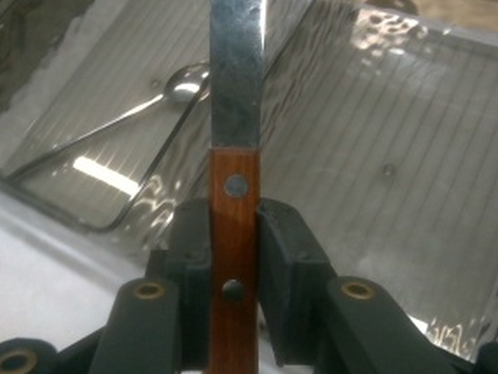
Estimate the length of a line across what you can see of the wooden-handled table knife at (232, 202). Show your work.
Real size ≈ 1.1 cm
Endpoints: (208, 202), (257, 203)
Apparent size = √((257 - 208)² + (203 - 202)²) = 49 px
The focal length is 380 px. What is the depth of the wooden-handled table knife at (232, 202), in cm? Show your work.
Distance = focal length × real size / apparent size = 380 × 1.1 / 49 = 8.5 cm
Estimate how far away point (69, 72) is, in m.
0.313
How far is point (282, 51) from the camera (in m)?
0.200
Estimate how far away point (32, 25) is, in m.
0.267
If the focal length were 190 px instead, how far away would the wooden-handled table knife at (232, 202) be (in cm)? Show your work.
Distance = focal length × real size / apparent size = 190 × 1.1 / 49 = 4.3 cm
